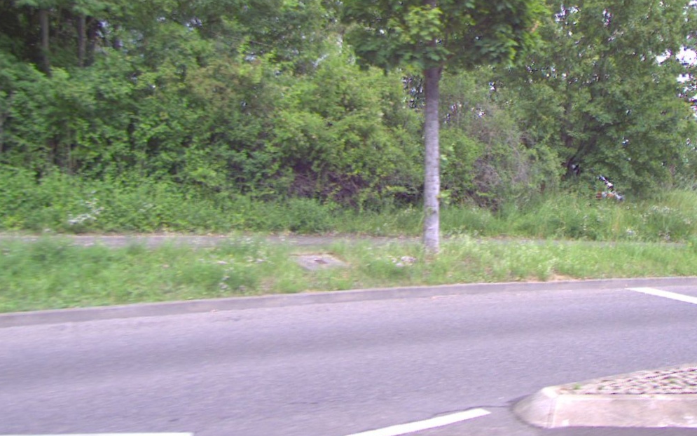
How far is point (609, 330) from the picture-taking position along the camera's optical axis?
24.7 ft

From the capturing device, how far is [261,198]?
15.1 metres

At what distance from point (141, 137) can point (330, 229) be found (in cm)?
439

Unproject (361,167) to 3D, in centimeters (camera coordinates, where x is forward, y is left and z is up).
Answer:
(1650, -33, 118)

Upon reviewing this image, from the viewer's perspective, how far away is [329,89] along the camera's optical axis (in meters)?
16.5

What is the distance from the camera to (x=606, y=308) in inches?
345

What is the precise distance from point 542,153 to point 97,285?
50.6ft

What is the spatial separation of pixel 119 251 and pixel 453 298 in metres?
4.79

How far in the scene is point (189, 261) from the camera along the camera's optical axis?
373 inches

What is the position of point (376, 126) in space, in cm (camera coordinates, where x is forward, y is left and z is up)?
(1637, -69, 209)

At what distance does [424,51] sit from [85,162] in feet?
24.4

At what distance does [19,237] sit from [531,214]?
12.0 metres

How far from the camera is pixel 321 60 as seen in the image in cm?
1718

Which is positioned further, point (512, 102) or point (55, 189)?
point (512, 102)

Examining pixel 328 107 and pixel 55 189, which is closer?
pixel 55 189

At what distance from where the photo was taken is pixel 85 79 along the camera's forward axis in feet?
43.8

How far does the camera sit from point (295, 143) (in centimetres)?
1587

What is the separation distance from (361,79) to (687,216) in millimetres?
9912

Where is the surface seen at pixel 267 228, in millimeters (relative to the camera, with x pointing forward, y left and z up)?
(13533, 1569, -205)

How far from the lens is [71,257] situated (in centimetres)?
925

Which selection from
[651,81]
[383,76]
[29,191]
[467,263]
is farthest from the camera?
[651,81]

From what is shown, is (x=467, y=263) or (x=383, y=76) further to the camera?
(x=383, y=76)

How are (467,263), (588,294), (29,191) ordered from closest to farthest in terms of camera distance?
(588,294), (467,263), (29,191)
